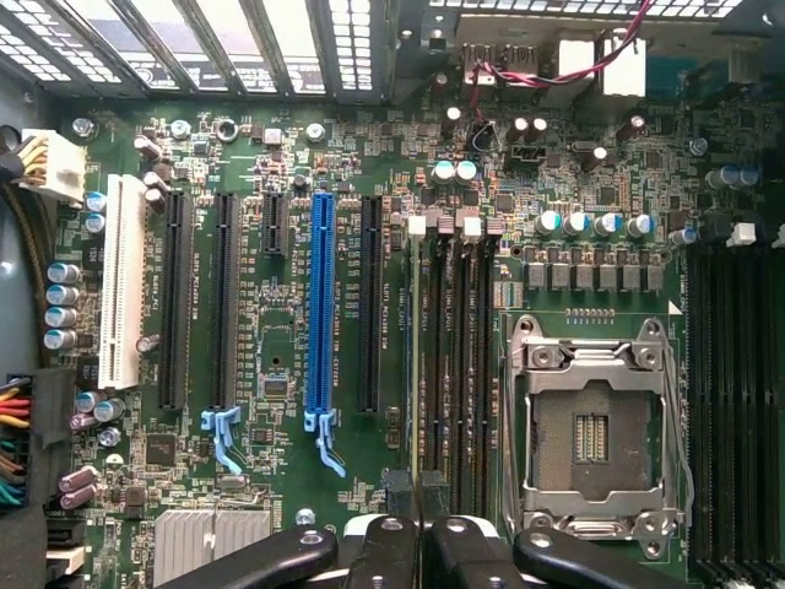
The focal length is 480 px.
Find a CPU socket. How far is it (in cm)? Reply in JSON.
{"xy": [590, 453], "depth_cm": 20.7}
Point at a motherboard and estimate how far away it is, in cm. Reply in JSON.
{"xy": [314, 303], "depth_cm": 20.2}
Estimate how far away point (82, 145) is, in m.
0.210
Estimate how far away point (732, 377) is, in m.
0.211
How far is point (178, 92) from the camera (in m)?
0.207
